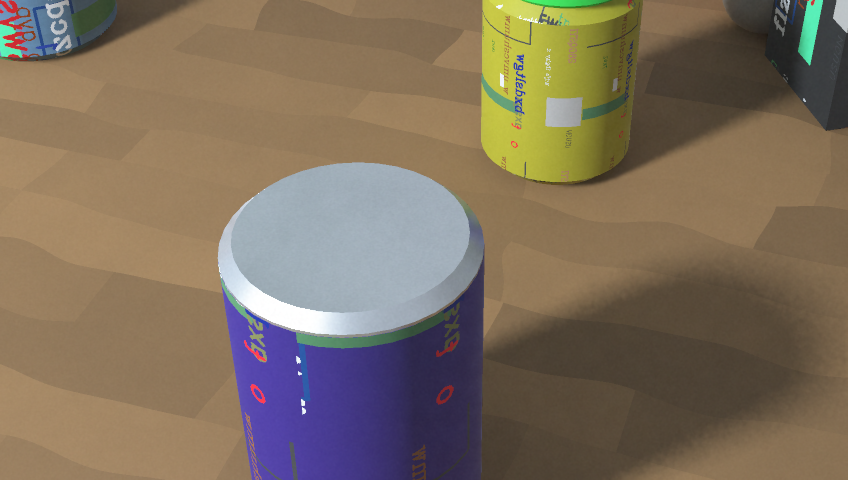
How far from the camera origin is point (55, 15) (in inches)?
24.57

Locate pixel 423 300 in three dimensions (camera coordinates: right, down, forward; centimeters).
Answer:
(0.0, 1.6, 33.4)

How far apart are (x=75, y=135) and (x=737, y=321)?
1.009 feet

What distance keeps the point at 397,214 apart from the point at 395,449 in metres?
0.07

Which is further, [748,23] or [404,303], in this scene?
[748,23]

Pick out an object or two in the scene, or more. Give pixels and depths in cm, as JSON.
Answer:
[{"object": "can", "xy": [357, 326], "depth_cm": 32.9}]

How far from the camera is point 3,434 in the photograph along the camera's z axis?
0.45 meters

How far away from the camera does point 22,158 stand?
0.58 meters

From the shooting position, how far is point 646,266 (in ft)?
1.68

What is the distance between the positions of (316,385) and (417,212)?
5.7 centimetres

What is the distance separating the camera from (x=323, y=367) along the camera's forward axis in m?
0.34

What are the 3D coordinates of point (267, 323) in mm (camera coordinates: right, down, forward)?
(-41, 22, 335)

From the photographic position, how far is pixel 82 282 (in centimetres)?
50.9

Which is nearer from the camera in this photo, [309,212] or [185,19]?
[309,212]

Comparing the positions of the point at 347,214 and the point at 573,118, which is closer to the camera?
the point at 347,214

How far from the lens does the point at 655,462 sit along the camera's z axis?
43.2 centimetres

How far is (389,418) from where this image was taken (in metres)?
0.35

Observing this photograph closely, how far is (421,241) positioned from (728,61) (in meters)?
0.33
